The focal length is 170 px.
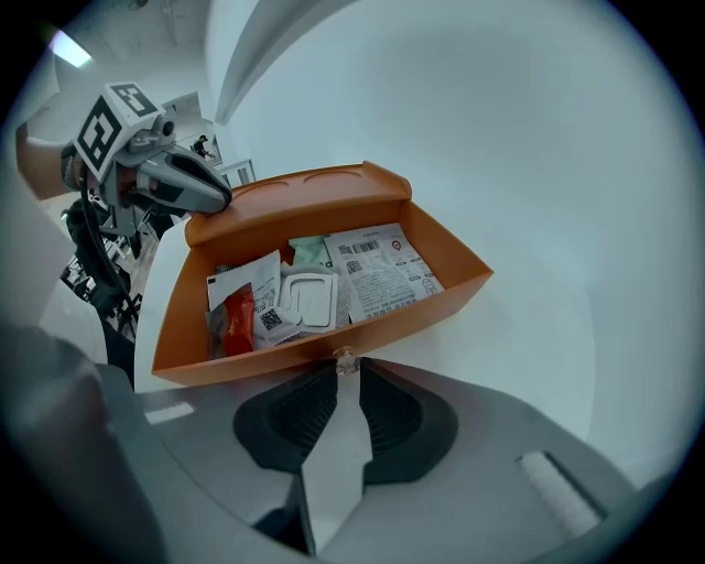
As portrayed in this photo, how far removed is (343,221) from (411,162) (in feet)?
1.07

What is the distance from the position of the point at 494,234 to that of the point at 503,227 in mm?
31

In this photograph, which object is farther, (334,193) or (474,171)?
(474,171)

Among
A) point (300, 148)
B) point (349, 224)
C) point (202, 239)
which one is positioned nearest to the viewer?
point (202, 239)

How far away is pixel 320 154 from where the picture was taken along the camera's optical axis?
2.014 feet

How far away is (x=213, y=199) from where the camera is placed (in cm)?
14.0

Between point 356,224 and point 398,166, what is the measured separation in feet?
1.09

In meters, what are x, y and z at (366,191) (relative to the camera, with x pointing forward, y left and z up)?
(0.183, -0.016, 0.104)

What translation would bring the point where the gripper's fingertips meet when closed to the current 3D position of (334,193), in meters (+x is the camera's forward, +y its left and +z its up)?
(0.071, 0.014, 0.152)

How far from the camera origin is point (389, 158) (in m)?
0.40

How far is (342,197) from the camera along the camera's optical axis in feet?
0.56

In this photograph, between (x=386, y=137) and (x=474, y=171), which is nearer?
(x=474, y=171)

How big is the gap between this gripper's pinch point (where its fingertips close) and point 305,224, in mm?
151

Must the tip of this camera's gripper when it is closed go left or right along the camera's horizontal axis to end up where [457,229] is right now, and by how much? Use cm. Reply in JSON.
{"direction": "right", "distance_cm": 22.0}

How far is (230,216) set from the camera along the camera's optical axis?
0.506ft

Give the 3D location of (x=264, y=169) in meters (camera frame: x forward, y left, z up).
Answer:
(1.232, 0.790, 0.991)

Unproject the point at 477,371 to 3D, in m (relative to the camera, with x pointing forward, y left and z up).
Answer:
(0.125, -0.119, -0.088)

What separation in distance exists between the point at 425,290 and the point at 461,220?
10.39 inches

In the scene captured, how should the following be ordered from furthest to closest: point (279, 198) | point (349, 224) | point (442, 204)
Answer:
point (442, 204)
point (349, 224)
point (279, 198)

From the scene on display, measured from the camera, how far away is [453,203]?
339 mm

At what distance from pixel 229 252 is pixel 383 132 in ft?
1.56

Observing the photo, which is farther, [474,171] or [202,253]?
[474,171]

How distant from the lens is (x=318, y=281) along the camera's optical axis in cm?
15.1

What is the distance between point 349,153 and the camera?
49.8cm

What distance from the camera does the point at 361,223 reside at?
208 millimetres

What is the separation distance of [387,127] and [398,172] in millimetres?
129
